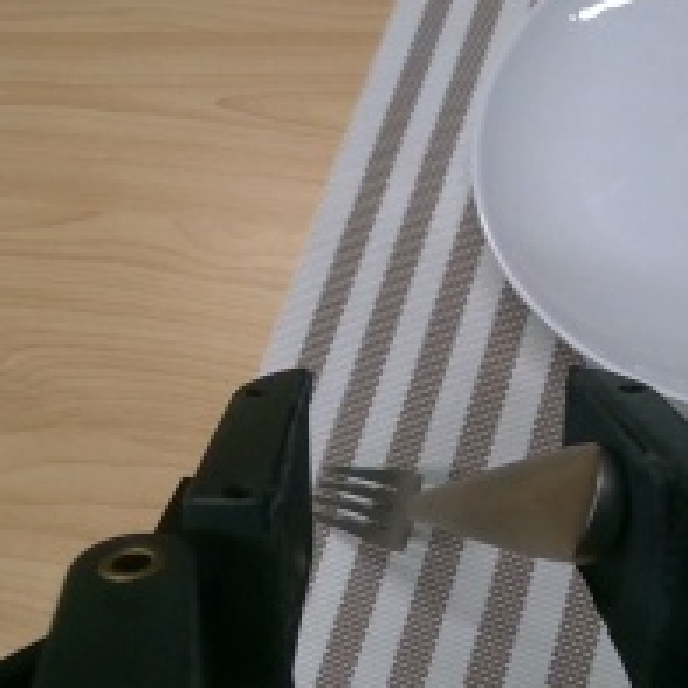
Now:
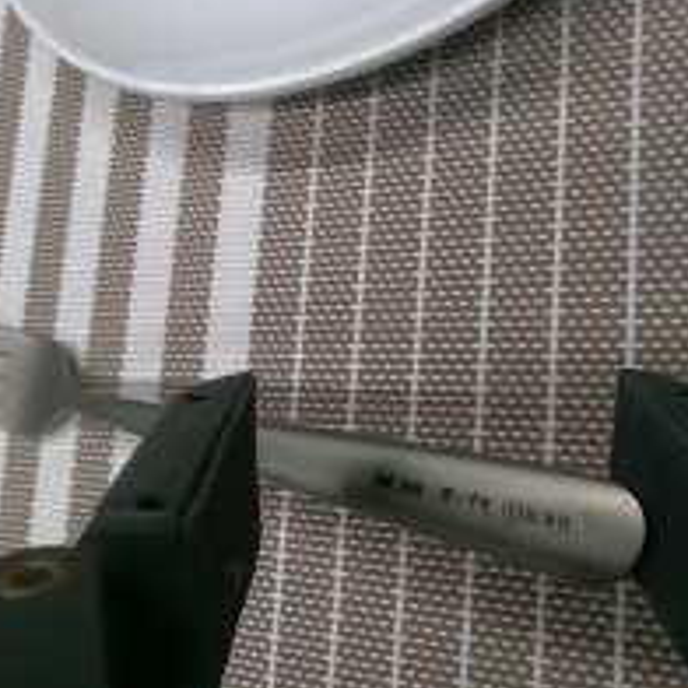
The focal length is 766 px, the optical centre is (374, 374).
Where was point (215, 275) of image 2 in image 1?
hidden
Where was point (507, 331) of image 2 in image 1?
out of view
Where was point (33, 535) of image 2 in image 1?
[432, 666]
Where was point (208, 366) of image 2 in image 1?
hidden
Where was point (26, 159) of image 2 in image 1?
[459, 369]
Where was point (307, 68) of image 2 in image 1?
out of view
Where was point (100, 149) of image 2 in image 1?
[532, 384]
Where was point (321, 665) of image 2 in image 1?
out of view
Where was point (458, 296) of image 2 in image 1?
out of view
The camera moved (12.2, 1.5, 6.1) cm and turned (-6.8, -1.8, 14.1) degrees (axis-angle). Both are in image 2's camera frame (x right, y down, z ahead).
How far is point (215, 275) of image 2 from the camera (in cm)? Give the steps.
Same point in image 1: hidden, so can't triangulate
Depth by eye ≈ 16.6 cm
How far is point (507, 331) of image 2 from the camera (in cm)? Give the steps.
Same point in image 1: out of view, so can't triangulate
Depth by eye ≈ 13.8 cm
